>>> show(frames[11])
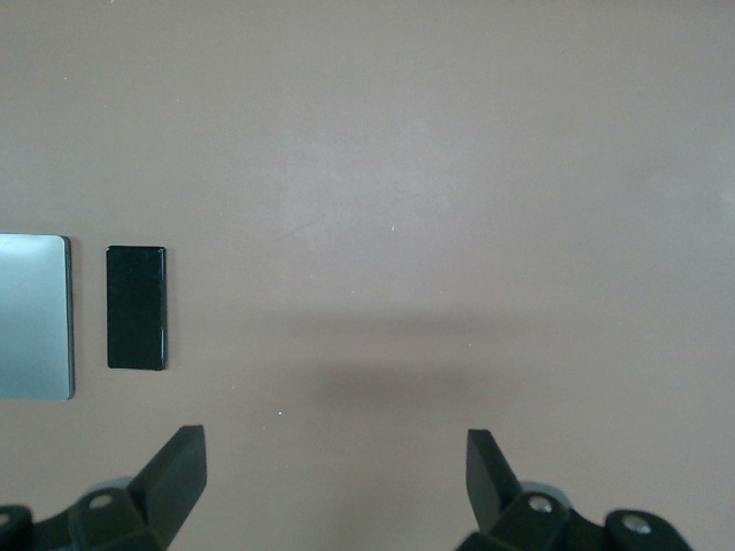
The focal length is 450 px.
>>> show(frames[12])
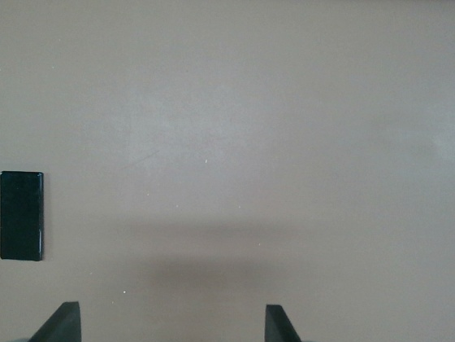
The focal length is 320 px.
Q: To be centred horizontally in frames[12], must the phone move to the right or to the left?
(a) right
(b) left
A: a
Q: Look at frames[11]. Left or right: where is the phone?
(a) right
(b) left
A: b
